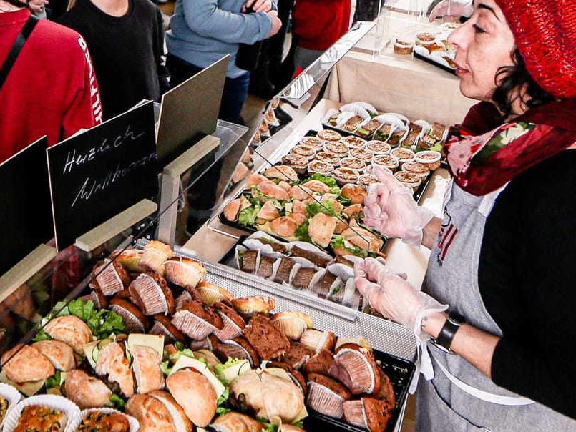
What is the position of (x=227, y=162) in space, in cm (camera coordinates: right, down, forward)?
(-19, -16, 228)

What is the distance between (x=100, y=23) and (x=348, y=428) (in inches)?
68.9

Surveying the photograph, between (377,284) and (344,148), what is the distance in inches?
59.7

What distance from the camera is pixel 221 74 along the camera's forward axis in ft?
7.21

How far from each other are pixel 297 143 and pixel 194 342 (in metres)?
1.61

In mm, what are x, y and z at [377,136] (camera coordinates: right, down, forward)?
(406, -363, 3487)

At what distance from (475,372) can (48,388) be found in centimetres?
94

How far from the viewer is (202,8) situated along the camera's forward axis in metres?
3.44

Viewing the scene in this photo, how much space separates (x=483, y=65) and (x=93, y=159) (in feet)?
2.71

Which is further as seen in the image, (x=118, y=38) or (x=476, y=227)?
(x=118, y=38)

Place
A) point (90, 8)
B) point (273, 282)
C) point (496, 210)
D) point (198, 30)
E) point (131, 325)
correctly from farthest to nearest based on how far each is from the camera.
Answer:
point (198, 30), point (90, 8), point (273, 282), point (131, 325), point (496, 210)

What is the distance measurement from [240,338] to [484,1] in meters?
0.97

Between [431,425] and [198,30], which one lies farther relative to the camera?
[198,30]

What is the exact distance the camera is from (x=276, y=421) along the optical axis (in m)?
1.66

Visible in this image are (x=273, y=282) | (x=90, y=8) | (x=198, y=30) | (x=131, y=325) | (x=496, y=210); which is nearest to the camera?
(x=496, y=210)

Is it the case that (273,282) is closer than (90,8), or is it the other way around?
(273,282)

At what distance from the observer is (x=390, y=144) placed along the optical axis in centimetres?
348

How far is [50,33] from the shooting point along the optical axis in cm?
222

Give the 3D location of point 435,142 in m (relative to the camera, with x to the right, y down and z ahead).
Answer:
(0.67, -0.34, 3.48)

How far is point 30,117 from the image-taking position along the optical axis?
226cm

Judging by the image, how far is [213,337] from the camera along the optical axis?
1.88 m

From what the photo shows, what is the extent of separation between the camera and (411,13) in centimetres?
475

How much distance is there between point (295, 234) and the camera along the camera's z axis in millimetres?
2620
